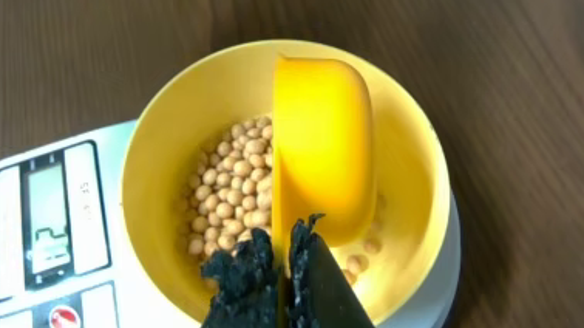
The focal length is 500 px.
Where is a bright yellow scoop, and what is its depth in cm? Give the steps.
Location: (322, 115)
Edge pixels: (275, 157), (373, 157)
Size in the image = 373 - 275 = 98 px
Physical size ≈ 2.9 cm
Depth = focal length × physical size / size in the image = 500 × 2.9 / 98 = 14.8 cm
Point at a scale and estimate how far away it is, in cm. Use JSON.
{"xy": [81, 324], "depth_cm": 21.4}
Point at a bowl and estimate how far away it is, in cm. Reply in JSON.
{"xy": [218, 93], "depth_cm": 22.1}
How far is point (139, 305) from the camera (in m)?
0.216
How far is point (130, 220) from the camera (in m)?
0.179
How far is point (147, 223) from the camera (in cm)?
19.1
